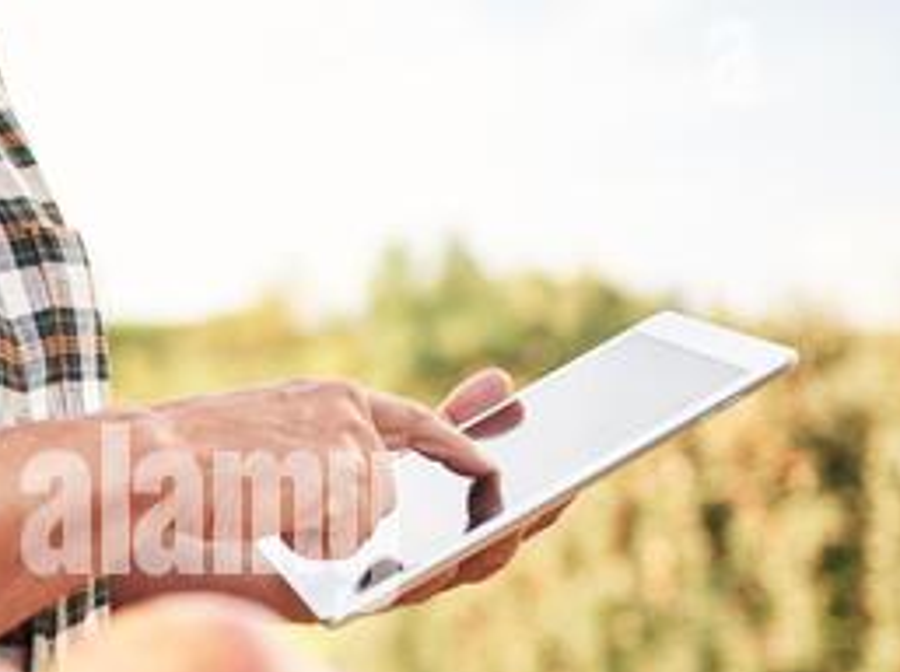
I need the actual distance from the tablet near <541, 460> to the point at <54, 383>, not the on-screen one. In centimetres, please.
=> 26.2 centimetres
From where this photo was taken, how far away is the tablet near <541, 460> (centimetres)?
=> 120.4 centimetres
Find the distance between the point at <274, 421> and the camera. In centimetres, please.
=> 119.0 centimetres
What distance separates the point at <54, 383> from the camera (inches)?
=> 54.3 inches
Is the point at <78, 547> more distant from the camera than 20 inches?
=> yep
